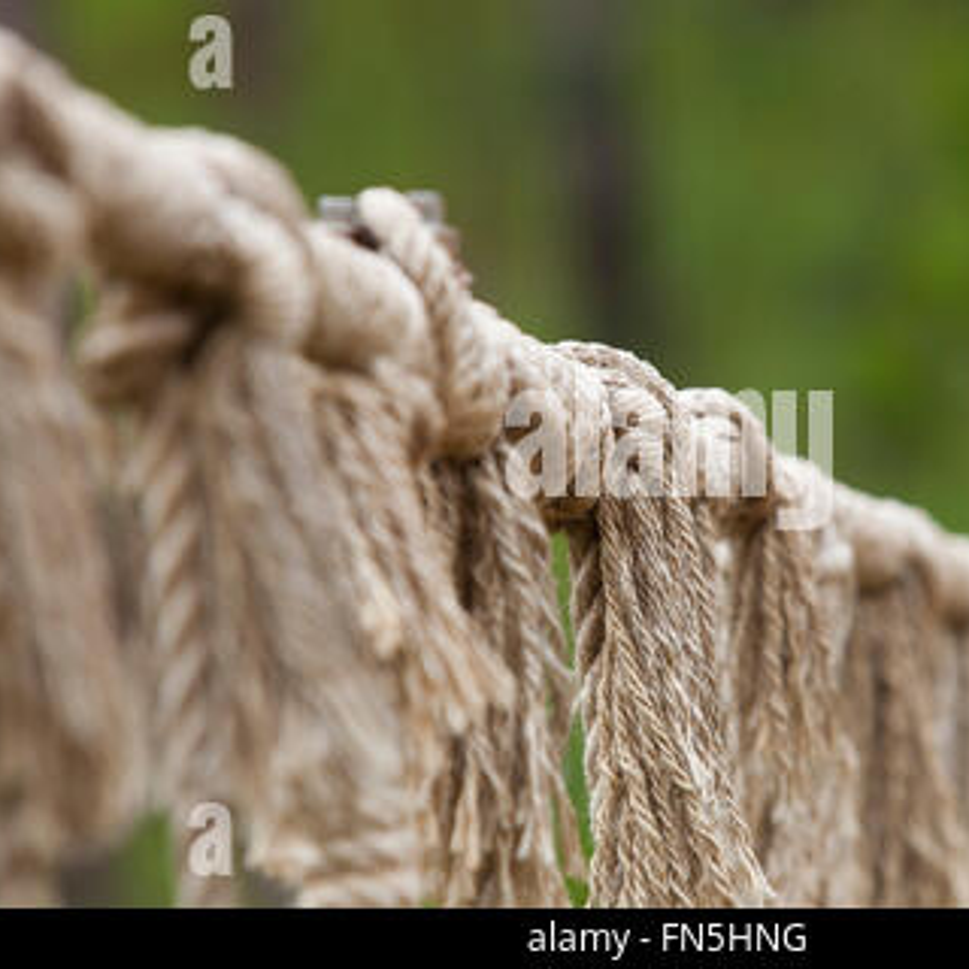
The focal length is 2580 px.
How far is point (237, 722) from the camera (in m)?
0.68
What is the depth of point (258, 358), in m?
0.69
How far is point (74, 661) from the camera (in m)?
0.64
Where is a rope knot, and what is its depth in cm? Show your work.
Position in the image: (449, 325)
Edges: (389, 189), (492, 440)
Span in the image = √((492 - 389)² + (440 - 189)²) = 271 px
Real span ≈ 8.5 cm
Depth = focal length × real span / span in the image = 2580 × 8.5 / 271 = 80.9 cm
